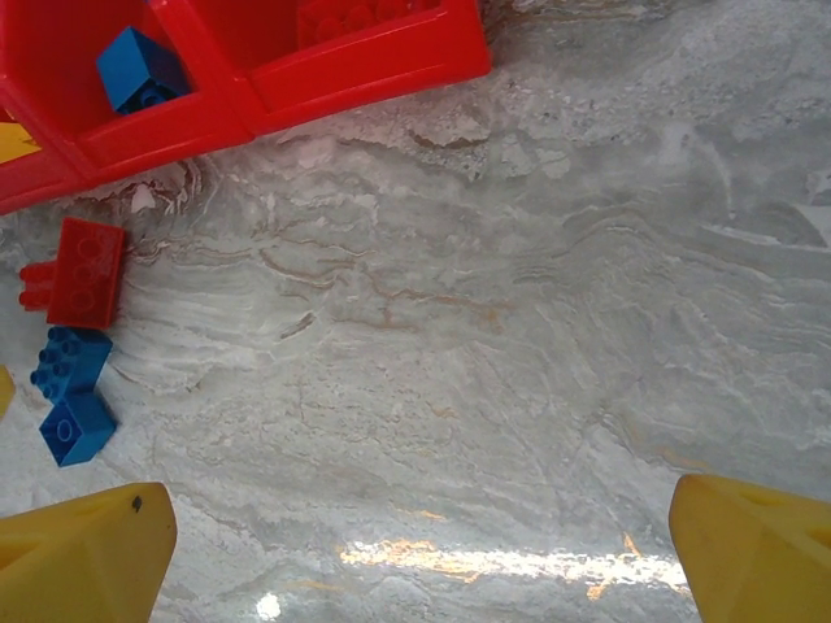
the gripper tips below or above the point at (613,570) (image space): above
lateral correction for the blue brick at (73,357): left
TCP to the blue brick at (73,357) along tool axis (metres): 0.200
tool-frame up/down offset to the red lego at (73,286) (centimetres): down: 4.3
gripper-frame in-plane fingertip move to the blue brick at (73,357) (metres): left: 0.213 / down: 0.086
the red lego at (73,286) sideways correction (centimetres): left: 20.8
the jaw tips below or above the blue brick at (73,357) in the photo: below
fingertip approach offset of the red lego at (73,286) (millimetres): 213
